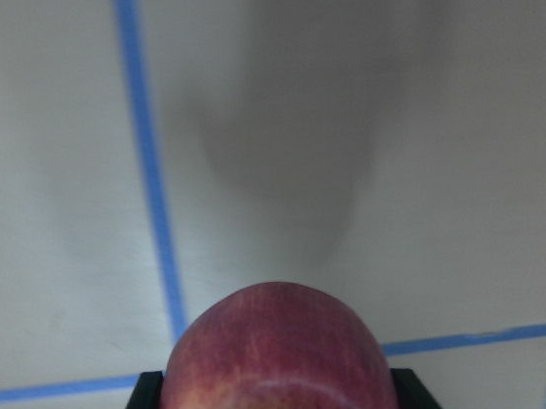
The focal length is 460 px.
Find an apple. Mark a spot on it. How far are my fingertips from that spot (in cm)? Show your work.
Where the fingertips would meet: at (274, 388), depth ≈ 16.0 cm
Apple: at (279, 374), depth ≈ 11.6 cm
Forward = object depth - fingertip depth = 11.6 - 16.0 = -4.4 cm
Right of the fingertips ≈ -0.2 cm
Down from the fingertips ≈ -1.9 cm
Straight-line distance = sqrt(forward^2 + right^2 + down^2) = sqrt((-4.4)^2 + (-0.2)^2 + (-1.9)^2) = 4.8 cm
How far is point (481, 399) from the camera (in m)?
0.308
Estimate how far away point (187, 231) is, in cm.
25.3
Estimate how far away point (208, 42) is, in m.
0.217
